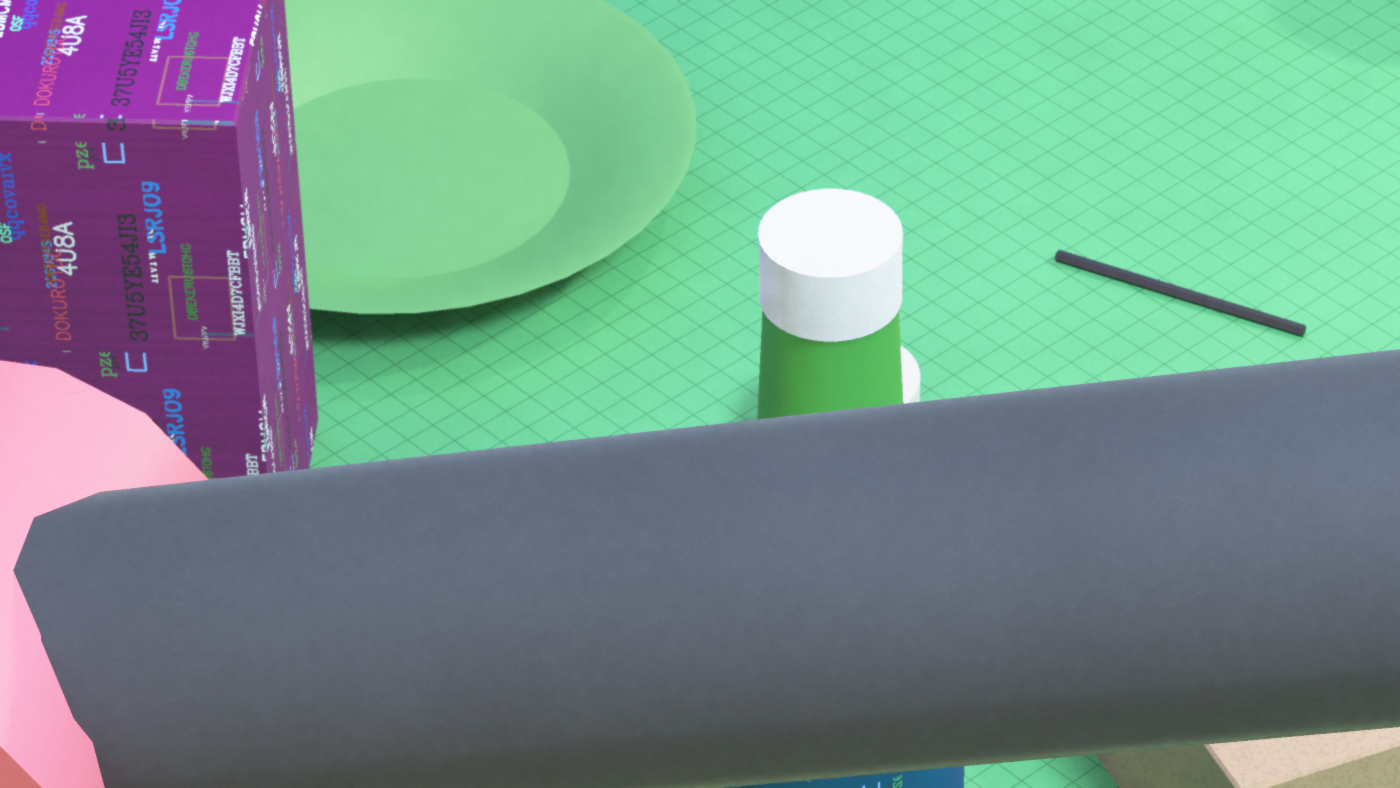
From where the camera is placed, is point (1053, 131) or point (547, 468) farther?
point (1053, 131)

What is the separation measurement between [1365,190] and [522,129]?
0.783 ft

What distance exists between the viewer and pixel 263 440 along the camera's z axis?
1.334 meters

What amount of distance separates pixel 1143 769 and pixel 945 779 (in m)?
0.118

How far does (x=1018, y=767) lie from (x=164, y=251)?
24.6 cm

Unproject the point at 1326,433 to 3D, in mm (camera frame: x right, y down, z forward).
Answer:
(94, 6, 802)

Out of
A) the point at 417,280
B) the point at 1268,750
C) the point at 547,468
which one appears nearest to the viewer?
the point at 547,468

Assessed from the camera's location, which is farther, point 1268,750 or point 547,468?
point 1268,750

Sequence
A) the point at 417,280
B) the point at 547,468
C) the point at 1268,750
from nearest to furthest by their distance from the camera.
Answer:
the point at 547,468
the point at 1268,750
the point at 417,280

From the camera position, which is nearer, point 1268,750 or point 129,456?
point 129,456

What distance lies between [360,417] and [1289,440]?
2.160 feet

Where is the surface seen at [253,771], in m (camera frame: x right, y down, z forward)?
(-0.071, 0.060, 0.852)

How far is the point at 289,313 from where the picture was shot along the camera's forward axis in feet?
4.506

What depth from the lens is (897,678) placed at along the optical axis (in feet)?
2.690

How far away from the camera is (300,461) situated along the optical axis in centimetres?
140.2

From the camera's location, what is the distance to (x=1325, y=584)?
2.618 feet

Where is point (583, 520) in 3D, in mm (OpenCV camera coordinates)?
(-18, 20, 835)

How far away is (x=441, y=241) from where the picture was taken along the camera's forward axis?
1.489 metres

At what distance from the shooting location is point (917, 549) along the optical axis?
0.815 meters

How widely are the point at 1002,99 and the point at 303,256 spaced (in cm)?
24.4

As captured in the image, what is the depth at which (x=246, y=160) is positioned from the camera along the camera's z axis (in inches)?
50.81

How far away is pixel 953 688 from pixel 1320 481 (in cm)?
6.5

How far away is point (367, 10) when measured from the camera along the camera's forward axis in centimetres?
155.7
